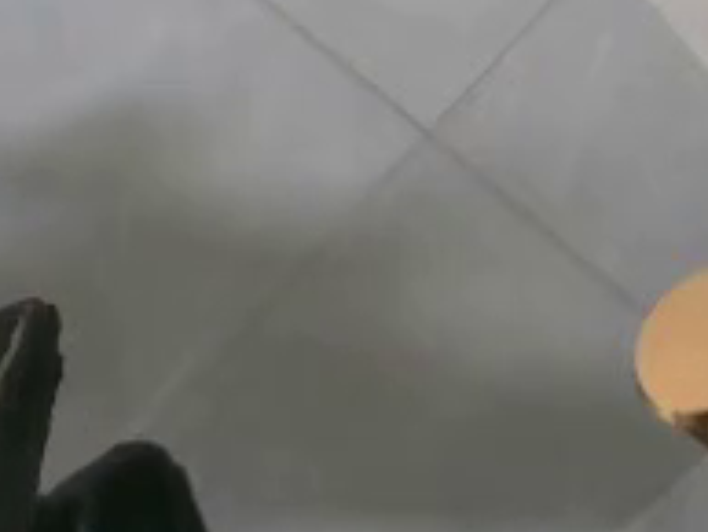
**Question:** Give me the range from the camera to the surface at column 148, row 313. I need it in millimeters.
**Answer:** 723

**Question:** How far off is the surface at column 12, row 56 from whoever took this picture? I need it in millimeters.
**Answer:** 602

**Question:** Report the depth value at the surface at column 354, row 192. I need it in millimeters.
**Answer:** 704

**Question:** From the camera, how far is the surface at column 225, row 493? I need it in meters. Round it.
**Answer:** 0.84

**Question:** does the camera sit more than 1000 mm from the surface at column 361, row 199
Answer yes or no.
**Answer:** no

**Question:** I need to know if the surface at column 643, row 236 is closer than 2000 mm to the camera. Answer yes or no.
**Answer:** yes

